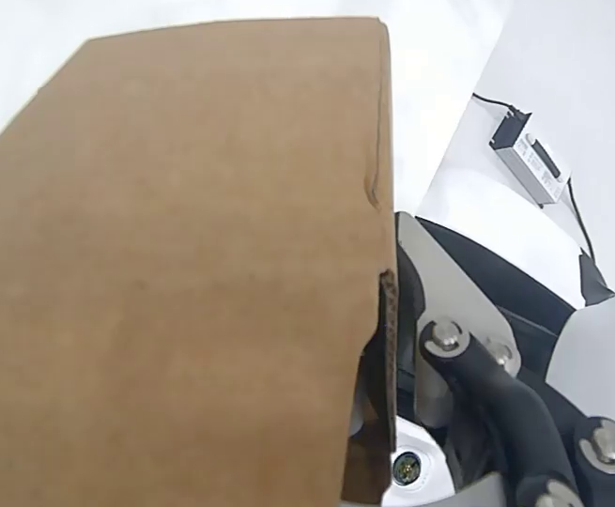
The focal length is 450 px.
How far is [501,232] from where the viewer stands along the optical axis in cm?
73.9

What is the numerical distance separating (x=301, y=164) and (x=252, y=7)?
0.27m

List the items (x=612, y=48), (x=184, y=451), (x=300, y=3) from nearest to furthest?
(x=184, y=451)
(x=300, y=3)
(x=612, y=48)

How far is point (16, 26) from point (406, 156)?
0.853 feet

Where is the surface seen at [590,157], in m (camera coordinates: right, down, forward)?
(0.986, -0.334, 1.418)

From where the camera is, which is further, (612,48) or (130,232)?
(612,48)

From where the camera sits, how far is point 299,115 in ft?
0.26

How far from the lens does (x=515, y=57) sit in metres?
1.26

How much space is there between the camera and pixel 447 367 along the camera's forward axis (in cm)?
8.1

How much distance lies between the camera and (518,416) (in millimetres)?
69

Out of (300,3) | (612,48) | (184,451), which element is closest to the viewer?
(184,451)

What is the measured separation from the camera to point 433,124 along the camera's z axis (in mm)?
362

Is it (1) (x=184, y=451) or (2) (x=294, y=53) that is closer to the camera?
(1) (x=184, y=451)

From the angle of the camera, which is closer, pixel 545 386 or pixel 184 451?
pixel 184 451

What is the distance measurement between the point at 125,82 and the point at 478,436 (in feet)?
0.31

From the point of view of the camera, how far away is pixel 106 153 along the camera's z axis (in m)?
0.08

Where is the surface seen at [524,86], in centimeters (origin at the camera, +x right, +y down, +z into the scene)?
(66.9, -51.8, 127.5)

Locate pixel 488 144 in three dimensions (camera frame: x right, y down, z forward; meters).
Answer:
(0.488, -0.296, 1.144)

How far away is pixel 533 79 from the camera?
128.8 cm

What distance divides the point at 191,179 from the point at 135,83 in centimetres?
3.6

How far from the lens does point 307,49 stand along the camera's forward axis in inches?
3.65
